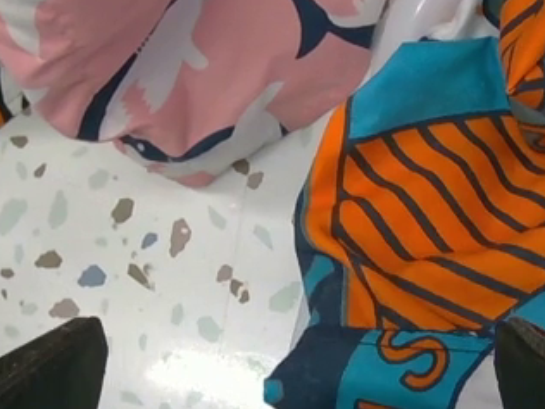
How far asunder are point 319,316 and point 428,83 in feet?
0.27

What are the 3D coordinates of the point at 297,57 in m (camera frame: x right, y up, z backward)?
(0.012, 0.067, -0.317)

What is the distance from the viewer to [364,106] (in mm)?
215

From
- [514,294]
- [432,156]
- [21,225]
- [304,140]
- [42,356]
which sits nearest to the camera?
[42,356]

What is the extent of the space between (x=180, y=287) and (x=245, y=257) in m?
0.04

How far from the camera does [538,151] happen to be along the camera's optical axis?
0.695 ft

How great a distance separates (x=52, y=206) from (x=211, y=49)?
15.4 centimetres

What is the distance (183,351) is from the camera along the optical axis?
1.182 ft

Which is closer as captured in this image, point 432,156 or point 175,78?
point 432,156

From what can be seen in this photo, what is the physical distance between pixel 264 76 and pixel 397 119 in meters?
0.11

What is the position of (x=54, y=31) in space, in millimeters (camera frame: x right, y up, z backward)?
(-71, 56, -228)

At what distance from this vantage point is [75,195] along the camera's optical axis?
39.8cm

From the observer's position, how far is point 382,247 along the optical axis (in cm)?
20.7

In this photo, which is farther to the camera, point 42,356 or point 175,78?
point 175,78

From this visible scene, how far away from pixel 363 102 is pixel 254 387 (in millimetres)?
183

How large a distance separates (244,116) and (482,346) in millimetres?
179

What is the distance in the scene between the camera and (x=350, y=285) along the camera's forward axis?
0.20 m

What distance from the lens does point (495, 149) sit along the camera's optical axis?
0.710 ft

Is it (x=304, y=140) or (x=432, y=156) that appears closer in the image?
(x=432, y=156)

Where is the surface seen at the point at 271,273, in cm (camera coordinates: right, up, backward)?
(0.0, -3.6, -34.7)

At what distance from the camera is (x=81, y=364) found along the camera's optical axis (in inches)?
5.32

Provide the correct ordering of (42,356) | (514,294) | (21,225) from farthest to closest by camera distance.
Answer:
1. (21,225)
2. (514,294)
3. (42,356)

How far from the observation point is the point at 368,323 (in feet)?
0.63
